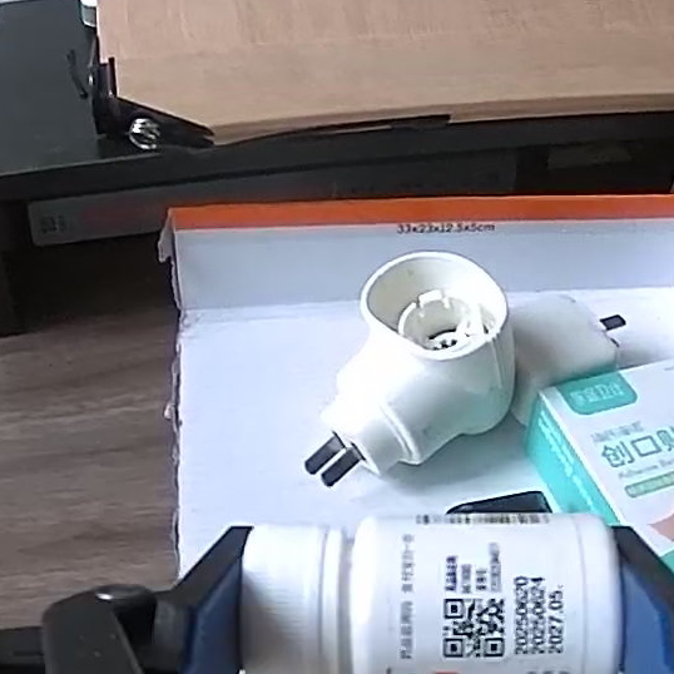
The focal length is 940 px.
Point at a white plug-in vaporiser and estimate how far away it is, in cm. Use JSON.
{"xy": [432, 371], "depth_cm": 29.7}
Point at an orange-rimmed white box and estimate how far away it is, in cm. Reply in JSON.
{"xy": [264, 281], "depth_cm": 37.9}
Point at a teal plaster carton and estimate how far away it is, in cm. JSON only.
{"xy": [662, 451], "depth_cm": 30.0}
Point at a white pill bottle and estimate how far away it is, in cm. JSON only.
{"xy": [419, 615], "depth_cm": 12.3}
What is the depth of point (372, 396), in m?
0.304
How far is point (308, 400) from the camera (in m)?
0.349
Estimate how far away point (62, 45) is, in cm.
40.8
